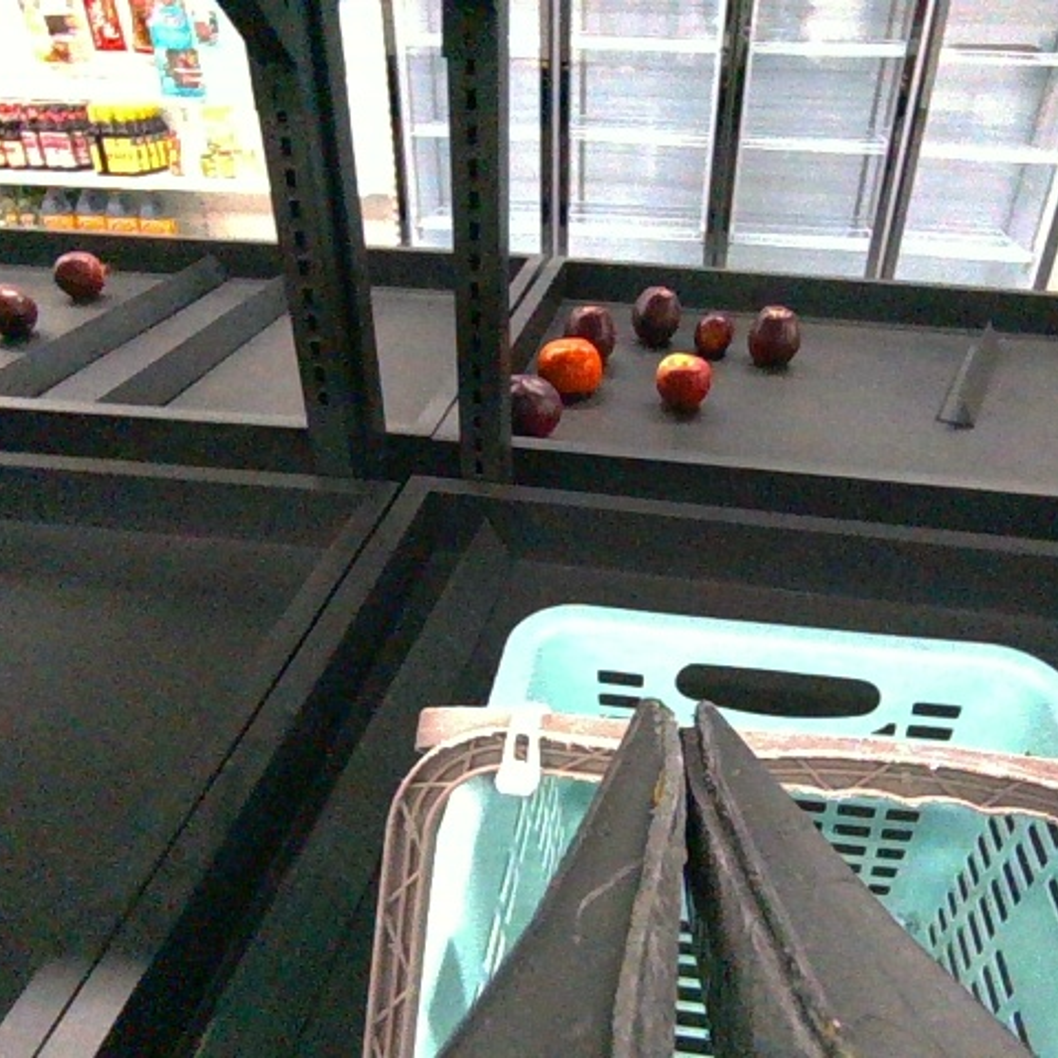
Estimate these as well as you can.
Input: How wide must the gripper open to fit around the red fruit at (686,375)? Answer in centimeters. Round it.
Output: 7 centimeters.
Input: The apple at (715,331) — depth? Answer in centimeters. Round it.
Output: 133 centimeters.
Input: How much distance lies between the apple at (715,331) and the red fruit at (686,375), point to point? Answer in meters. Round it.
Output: 0.21 meters.
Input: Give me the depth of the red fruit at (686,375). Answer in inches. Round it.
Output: 46 inches.
